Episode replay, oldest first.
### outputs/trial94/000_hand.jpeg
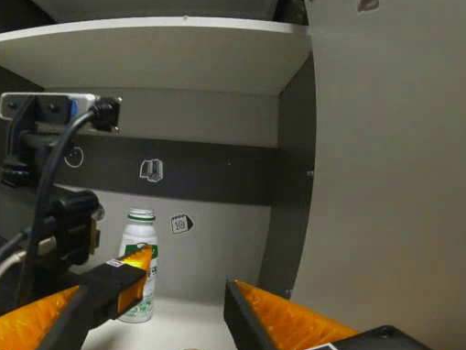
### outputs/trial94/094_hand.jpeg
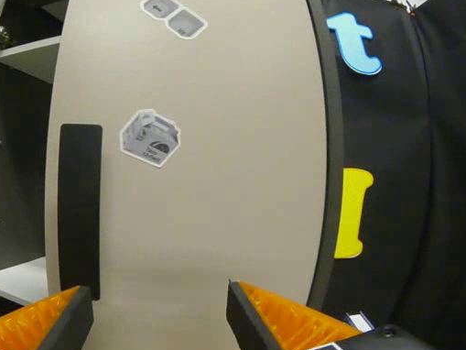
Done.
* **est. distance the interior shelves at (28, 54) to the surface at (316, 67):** 17.4 inches
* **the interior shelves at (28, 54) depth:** 14.2 inches
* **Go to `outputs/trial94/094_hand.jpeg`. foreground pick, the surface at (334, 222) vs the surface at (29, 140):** the surface at (334, 222)
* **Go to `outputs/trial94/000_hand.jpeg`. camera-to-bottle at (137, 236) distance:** 14.6 inches
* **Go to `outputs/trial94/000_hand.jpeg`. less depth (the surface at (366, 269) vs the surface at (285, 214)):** the surface at (366, 269)
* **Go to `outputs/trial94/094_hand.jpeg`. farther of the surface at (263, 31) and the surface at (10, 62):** the surface at (10, 62)
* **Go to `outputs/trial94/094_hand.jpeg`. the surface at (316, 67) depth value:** 10.9 inches
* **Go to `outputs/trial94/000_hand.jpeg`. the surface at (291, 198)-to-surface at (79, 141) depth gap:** 4.1 inches
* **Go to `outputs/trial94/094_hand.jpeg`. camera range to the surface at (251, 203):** 10.6 inches
